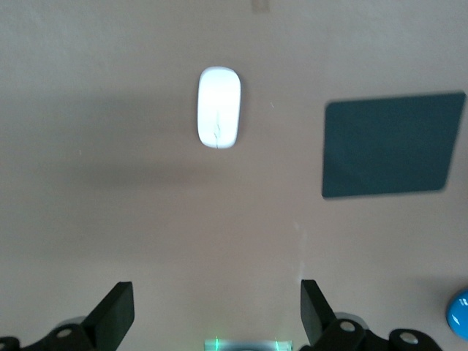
Q1. How long is the white mouse, as best you can tell? I need it in inches.
A1. Approx. 4.4 inches

